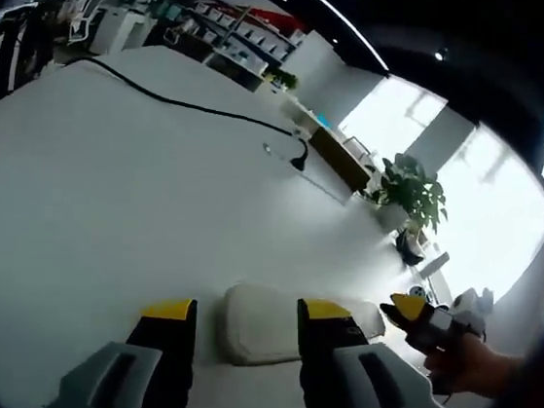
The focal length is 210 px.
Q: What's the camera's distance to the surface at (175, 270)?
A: 0.137m
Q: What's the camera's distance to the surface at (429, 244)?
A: 1.467m
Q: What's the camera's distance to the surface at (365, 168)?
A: 0.830m
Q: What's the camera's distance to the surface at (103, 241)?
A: 0.107m
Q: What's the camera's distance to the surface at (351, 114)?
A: 3.983m
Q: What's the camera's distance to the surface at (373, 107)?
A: 3.540m
